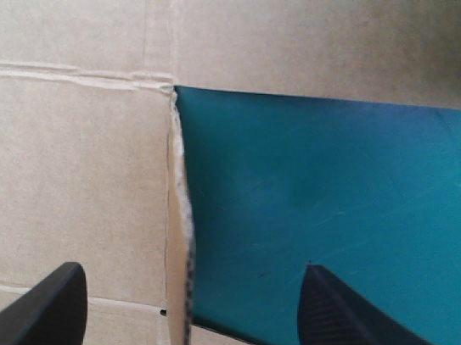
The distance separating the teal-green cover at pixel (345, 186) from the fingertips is 2.7in.
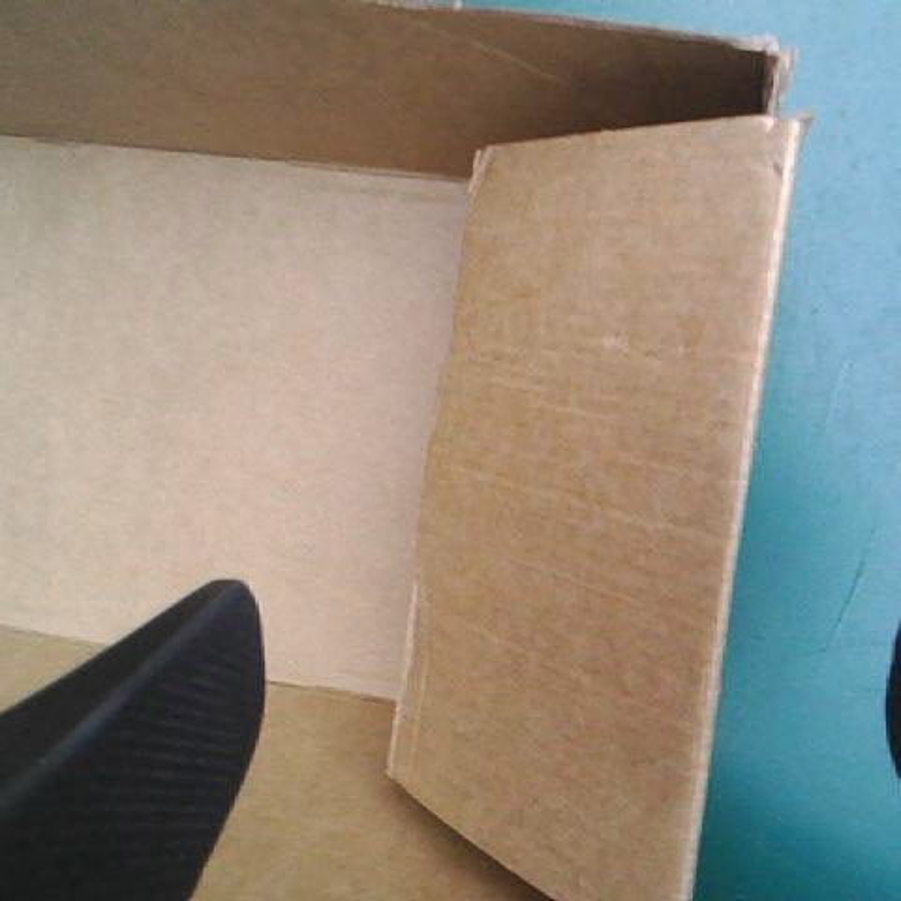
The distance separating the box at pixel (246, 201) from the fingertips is 9.6in.
